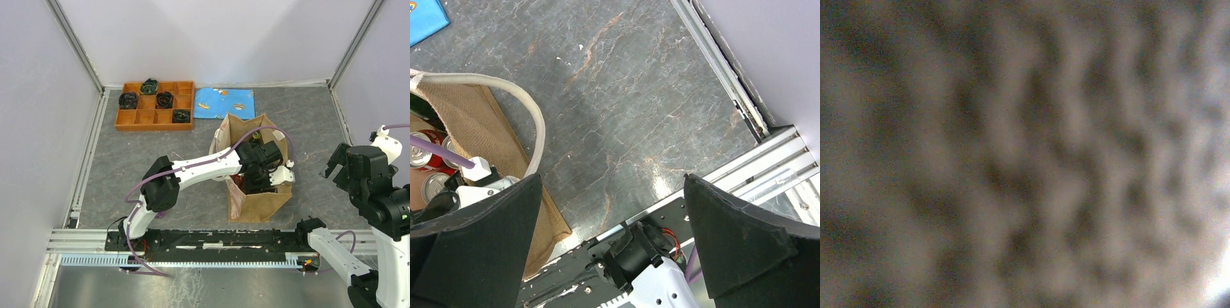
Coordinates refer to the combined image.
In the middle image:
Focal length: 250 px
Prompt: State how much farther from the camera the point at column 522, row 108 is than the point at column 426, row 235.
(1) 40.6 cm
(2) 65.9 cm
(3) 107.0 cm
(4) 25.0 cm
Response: (1)

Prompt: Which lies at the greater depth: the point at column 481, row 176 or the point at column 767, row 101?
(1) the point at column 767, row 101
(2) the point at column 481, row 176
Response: (1)

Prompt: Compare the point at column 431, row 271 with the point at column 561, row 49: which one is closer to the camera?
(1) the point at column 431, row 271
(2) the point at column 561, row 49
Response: (1)

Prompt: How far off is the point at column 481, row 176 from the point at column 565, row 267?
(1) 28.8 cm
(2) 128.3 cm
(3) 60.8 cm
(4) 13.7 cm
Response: (1)

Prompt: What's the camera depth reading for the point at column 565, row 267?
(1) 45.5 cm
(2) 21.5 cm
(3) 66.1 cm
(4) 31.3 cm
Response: (1)

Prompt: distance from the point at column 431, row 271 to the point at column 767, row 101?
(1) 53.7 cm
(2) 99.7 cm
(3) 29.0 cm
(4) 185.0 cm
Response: (1)

